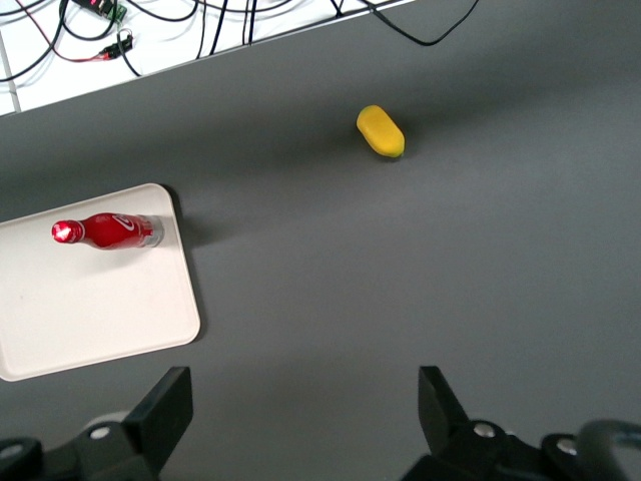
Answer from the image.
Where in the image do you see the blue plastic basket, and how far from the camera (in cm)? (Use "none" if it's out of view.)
none
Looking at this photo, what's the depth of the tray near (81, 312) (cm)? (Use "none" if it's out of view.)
64.6
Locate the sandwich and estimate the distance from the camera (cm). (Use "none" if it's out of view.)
none
